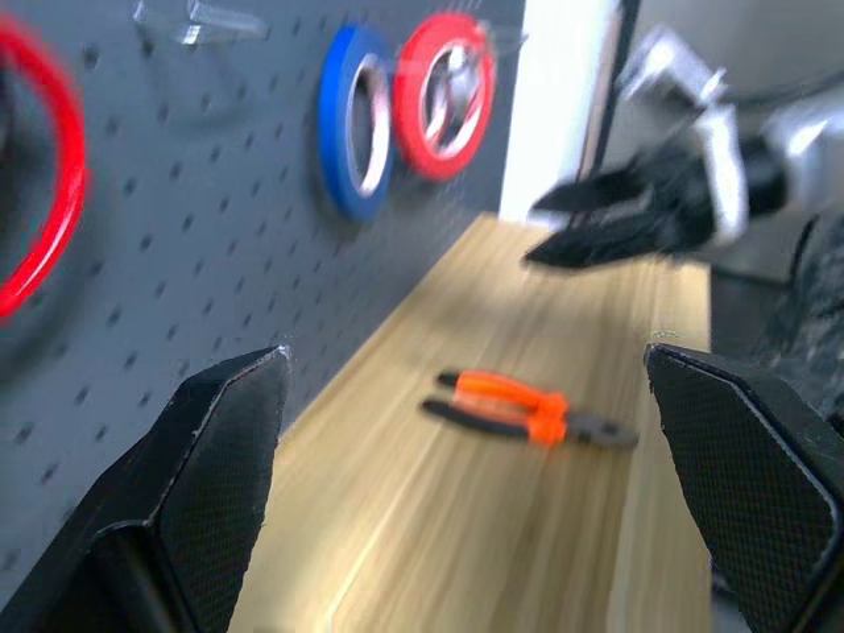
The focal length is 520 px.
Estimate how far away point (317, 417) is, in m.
0.386
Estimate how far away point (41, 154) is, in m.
0.174
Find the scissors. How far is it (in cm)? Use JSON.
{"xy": [491, 402], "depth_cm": 40.3}
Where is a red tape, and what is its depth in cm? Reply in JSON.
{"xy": [443, 32], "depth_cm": 35.8}
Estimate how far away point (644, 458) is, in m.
0.369
